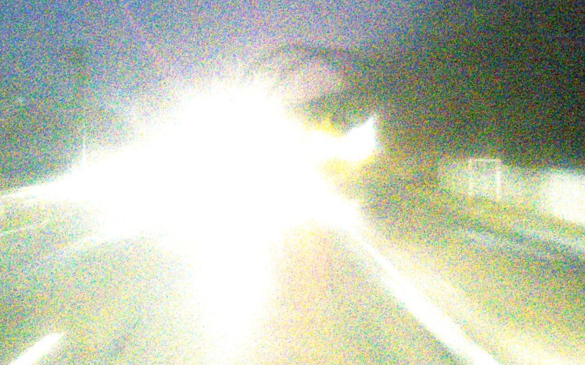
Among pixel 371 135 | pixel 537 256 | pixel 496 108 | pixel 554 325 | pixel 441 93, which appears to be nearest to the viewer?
pixel 554 325

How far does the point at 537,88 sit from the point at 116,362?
95.3 ft

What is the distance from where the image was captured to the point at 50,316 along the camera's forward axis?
30.5 feet

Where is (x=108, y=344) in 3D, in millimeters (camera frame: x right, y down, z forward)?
(-1517, 1268, 7718)

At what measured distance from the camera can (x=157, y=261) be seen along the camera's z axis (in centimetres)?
1409

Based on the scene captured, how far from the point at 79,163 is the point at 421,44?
640 inches

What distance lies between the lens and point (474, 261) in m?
12.3

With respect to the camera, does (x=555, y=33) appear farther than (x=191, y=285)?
Yes

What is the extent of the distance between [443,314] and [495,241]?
6.02 metres

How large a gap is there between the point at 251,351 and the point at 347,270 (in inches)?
204

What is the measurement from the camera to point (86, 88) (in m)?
40.9

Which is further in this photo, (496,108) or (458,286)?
(496,108)

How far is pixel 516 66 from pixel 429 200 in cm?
826

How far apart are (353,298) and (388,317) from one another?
105cm

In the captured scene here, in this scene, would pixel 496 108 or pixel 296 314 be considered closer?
pixel 296 314

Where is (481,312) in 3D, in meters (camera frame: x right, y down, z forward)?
(1.79, 1.17, 8.88)

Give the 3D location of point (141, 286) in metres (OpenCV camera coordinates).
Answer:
(-1.83, 1.20, 11.33)

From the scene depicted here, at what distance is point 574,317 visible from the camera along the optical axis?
7835mm

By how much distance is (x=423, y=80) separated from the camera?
35.4 metres

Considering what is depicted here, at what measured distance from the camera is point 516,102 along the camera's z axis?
3436 centimetres

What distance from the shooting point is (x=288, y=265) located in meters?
13.4

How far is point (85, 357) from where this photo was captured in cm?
750

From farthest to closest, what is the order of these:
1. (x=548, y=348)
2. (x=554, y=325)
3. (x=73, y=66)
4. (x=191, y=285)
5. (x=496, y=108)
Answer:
(x=73, y=66)
(x=496, y=108)
(x=191, y=285)
(x=554, y=325)
(x=548, y=348)
